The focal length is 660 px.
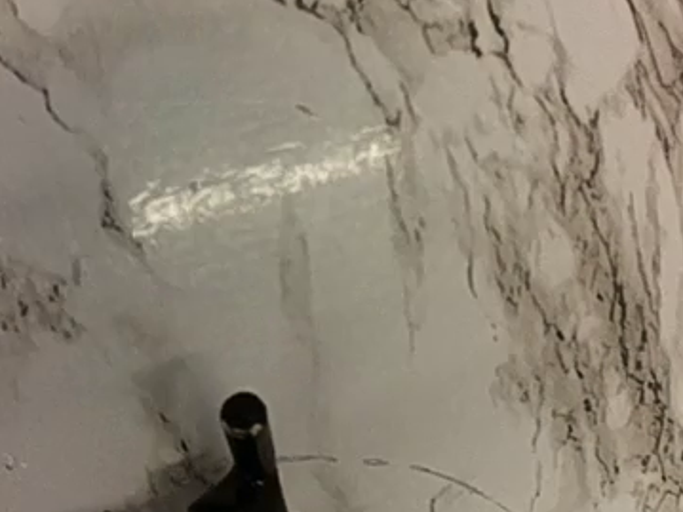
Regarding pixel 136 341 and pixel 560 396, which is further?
pixel 560 396

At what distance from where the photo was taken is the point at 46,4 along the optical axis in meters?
0.087

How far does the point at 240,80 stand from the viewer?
0.100 metres

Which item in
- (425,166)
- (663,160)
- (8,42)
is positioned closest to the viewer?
(8,42)

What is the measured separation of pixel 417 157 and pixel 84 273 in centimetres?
5.9

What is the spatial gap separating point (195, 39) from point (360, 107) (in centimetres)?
3.0

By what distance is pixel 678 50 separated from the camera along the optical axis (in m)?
0.140

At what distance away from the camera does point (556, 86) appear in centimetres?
12.5

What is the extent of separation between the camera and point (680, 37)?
140 millimetres

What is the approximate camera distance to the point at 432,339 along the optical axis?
0.117 metres

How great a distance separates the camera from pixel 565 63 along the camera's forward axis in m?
0.125

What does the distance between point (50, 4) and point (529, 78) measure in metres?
0.088

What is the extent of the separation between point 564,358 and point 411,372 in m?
0.036

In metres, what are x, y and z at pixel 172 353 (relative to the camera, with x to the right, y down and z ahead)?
(-0.026, 0.015, 0.099)

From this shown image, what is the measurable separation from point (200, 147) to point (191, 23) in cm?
2.0

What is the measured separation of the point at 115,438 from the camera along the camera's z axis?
9.6 centimetres

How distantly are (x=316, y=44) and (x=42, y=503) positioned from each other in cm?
8.7

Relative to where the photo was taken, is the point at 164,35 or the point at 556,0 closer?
the point at 164,35

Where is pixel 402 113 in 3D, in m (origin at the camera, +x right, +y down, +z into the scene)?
(0.011, -0.025, 0.111)

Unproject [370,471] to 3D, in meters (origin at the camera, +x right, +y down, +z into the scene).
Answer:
(0.006, 0.039, 0.114)

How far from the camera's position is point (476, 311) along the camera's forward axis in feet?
0.395

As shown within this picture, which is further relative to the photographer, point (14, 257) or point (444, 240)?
point (444, 240)

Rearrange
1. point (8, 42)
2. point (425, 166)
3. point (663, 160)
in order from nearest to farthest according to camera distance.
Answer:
1. point (8, 42)
2. point (425, 166)
3. point (663, 160)
